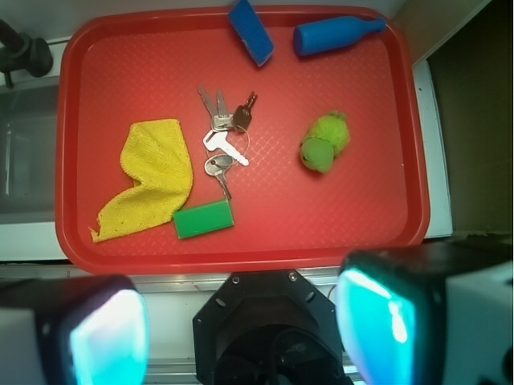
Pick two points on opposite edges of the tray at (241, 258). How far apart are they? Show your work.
Physical span ~ 44.4 cm
Edges: (57, 145), (420, 132)
Apparent span = sqrt((420 - 57)**2 + (145 - 132)**2) = 363 px
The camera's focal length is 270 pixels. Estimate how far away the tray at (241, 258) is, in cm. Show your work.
Distance from the camera = focal length * physical span / apparent span = 270 * 44.4 / 363 = 33.0 cm
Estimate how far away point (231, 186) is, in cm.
32.0
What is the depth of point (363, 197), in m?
0.32
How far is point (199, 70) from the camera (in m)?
0.33
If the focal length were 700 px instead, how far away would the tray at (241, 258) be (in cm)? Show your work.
Distance from the camera = focal length * physical span / apparent span = 700 * 44.4 / 363 = 85.6 cm
